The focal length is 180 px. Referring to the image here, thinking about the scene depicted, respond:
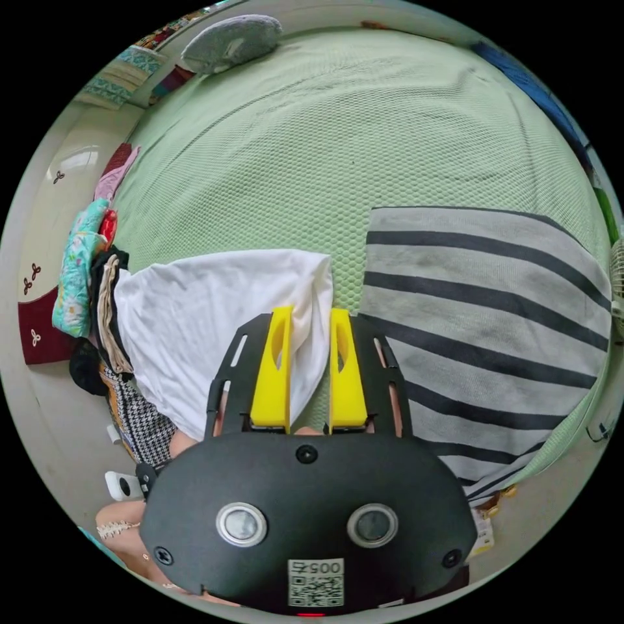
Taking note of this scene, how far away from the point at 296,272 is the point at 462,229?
0.510 feet

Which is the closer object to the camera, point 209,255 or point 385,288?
point 385,288

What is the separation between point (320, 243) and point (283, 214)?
0.062 meters

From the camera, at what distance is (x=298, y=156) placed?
0.601ft

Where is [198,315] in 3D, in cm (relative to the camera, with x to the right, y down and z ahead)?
(-17.7, 0.1, 24.7)

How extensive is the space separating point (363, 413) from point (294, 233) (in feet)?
0.622

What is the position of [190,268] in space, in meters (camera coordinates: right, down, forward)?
(-0.196, -0.074, 0.243)

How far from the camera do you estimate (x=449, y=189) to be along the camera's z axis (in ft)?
0.444

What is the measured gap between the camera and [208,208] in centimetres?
22.9

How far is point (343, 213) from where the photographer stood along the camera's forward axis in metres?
0.175

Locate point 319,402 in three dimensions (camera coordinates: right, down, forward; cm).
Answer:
(0.7, 10.3, 20.0)

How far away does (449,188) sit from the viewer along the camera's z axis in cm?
13.5

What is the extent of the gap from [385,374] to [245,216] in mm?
243

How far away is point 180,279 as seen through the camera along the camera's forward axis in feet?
0.820

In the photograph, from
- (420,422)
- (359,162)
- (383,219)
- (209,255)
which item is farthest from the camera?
(209,255)

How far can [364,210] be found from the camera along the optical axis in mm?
168

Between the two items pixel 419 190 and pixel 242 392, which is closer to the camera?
pixel 242 392

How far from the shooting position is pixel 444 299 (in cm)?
10.0

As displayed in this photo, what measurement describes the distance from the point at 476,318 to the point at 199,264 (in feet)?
1.057

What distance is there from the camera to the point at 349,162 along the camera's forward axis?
16.7 centimetres

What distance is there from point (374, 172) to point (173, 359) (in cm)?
43.4

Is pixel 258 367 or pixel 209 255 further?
pixel 209 255

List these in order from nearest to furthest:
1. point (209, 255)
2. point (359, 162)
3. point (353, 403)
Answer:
1. point (353, 403)
2. point (359, 162)
3. point (209, 255)
